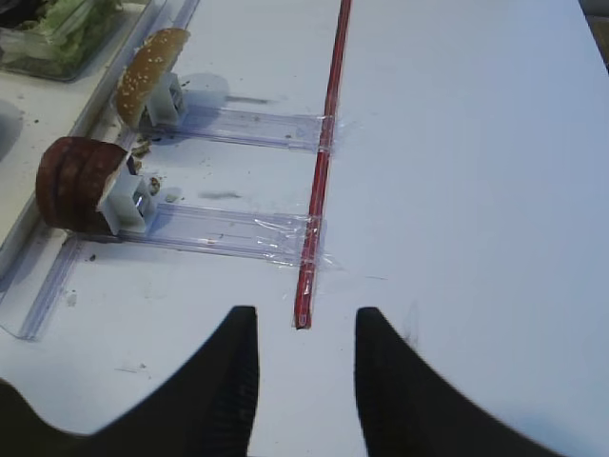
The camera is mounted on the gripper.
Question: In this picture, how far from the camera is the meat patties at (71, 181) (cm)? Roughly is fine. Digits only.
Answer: 29

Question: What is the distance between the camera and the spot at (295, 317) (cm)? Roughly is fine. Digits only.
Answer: 30

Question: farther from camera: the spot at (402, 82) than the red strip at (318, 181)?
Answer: yes

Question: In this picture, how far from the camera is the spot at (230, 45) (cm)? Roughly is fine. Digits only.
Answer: 47

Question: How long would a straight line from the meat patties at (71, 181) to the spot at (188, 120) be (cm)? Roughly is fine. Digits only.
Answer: 14

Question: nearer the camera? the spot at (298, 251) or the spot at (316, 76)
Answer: spot at (298, 251)

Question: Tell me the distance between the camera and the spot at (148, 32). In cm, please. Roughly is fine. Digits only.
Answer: 47

